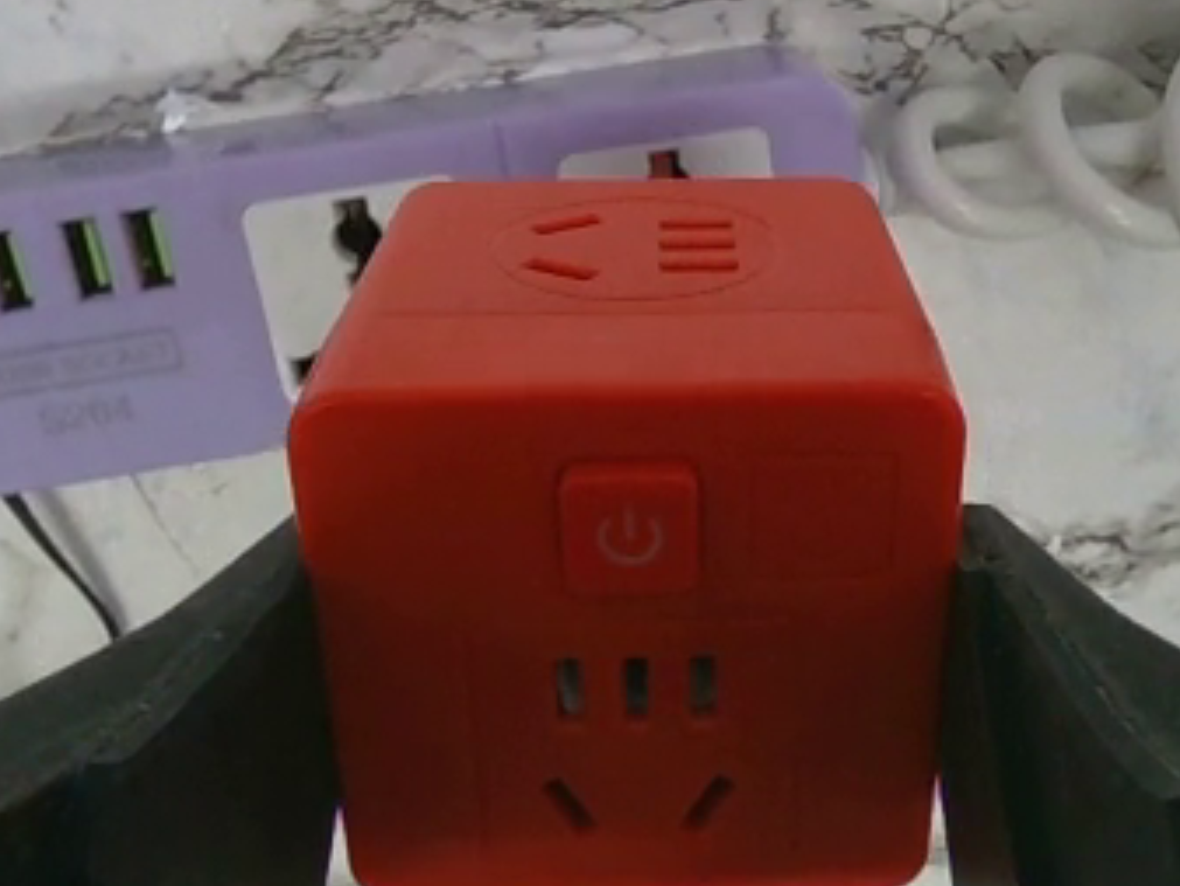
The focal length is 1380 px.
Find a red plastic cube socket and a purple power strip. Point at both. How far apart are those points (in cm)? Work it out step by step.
Red plastic cube socket: pixel (628, 435), depth ≈ 11.6 cm
Purple power strip: pixel (61, 323), depth ≈ 21.5 cm
Offset in the image plane ≈ 9.7 cm
Depth offset = 21.5 - 11.6 = 9.9 cm
Distance = sqrt(offset in the image plane^2 + depth offset^2) = sqrt(9.7^2 + 9.9^2) = 13.9 cm
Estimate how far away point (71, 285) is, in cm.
21.3
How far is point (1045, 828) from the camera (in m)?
0.096
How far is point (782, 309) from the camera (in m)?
0.130
